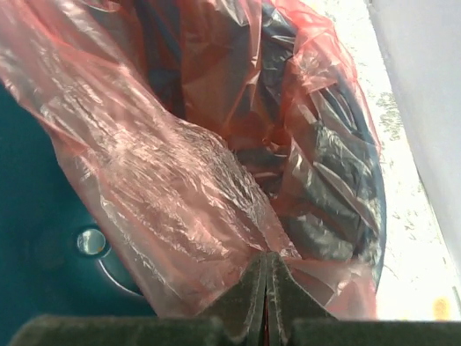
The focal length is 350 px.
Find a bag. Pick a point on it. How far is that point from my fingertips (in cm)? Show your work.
Where the fingertips would meet: pixel (267, 259), depth: about 14.9 cm
Bag: pixel (198, 114), depth: about 20.3 cm
Ahead = object depth - fingertip depth = 20.3 - 14.9 = 5.4 cm
Right of the fingertips: about -4.1 cm
Down from the fingertips: about -7.9 cm
Straight-line distance = sqrt(ahead^2 + right^2 + down^2) = sqrt(5.4^2 + (-4.1)^2 + (-7.9)^2) = 10.4 cm
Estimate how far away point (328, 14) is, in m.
0.52
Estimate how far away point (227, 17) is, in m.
0.17
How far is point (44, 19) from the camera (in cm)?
14.8
